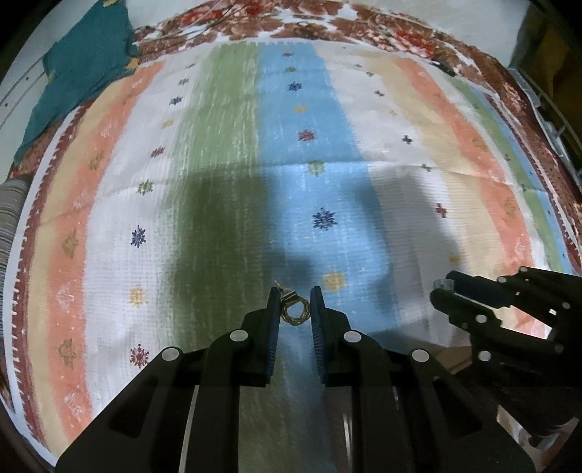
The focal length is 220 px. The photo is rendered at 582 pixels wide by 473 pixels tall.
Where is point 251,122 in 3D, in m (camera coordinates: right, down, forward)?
(-0.054, -0.148, 0.250)

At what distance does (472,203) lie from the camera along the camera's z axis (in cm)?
23.0

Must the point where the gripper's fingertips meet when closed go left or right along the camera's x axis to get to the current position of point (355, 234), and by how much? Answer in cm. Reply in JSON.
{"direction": "right", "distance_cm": 5.7}

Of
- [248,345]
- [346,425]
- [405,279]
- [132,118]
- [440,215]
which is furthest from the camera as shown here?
[132,118]

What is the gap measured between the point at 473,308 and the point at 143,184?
12.73 inches

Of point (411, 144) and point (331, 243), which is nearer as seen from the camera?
point (331, 243)

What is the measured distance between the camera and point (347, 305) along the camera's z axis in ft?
0.602

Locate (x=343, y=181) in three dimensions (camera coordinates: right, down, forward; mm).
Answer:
(50, -61, 224)

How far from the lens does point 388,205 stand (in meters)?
0.217

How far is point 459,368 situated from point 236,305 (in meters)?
0.228

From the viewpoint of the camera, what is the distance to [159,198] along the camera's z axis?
0.663ft

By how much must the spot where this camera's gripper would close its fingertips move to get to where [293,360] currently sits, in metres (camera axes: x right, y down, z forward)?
(-0.001, 0.062, 0.032)

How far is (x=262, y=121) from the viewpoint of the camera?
0.252 meters

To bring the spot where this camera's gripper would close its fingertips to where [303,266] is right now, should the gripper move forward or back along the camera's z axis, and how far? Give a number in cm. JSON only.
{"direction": "forward", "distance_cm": 6.2}

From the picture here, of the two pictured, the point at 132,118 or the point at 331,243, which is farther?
the point at 132,118

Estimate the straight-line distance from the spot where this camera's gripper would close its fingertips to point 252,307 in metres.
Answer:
0.060

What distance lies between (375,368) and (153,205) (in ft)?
0.776

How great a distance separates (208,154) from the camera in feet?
0.749

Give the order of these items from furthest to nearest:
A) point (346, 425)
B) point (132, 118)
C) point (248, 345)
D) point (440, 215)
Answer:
point (132, 118) → point (440, 215) → point (346, 425) → point (248, 345)

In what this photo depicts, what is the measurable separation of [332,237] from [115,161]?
0.986 ft

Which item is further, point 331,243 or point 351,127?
point 351,127

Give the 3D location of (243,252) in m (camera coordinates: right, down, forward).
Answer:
(-0.045, 0.011, 0.192)

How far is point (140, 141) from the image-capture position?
0.232 meters

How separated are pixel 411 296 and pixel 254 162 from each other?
210 mm

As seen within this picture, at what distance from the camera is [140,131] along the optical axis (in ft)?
0.784

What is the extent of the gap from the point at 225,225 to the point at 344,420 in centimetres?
20.7

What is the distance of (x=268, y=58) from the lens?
0.318 metres
